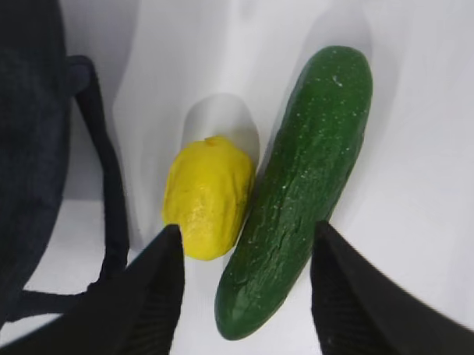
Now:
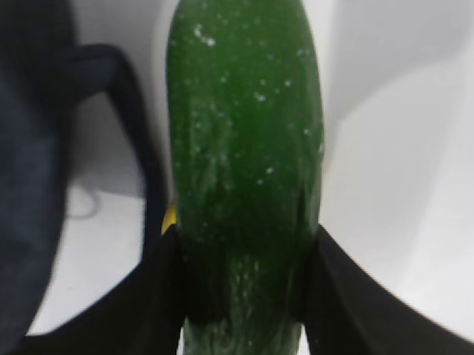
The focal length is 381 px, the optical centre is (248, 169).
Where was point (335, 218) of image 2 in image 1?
hidden
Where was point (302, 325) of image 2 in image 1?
on the gripper
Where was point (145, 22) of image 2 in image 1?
[117, 36]
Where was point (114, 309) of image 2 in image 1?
on the gripper
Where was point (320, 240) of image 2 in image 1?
on the gripper
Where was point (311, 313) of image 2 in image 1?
on the gripper
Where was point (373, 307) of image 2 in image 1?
on the gripper
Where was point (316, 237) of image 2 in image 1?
on the gripper
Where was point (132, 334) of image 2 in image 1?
on the gripper
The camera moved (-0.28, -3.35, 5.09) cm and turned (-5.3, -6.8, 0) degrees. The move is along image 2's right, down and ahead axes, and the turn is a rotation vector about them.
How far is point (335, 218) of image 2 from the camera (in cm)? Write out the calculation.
Same point in image 1: hidden, so can't triangulate
Depth by eye ≈ 19.3 cm
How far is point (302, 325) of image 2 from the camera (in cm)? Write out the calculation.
Same point in image 1: it moves with the camera, so can't triangulate
Depth by eye ≈ 11.6 cm
